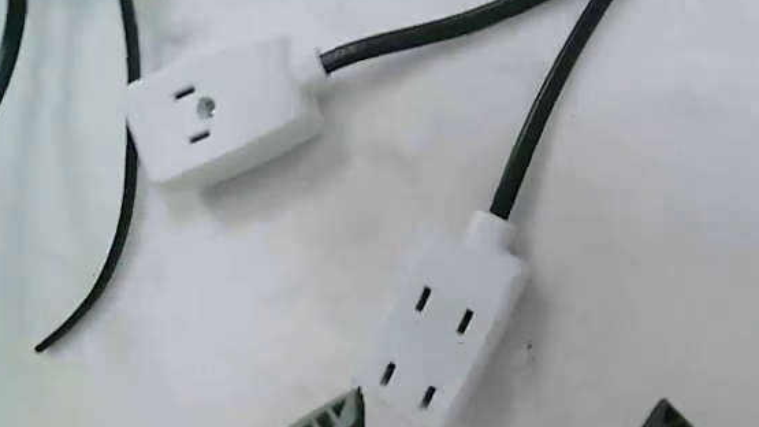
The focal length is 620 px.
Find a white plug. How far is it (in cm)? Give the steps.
Position in the image: (447, 322)
Endpoints: (404, 415), (493, 216)
Apparent span = √((493 − 404)² + (415 − 216)²) = 218 px
Physical span ≈ 6.0 cm
Depth = focal length × physical span / apparent span = 620 × 6.0 / 218 = 17.1 cm
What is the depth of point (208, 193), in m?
0.200
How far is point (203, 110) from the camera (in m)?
0.173
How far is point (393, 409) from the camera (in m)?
0.192
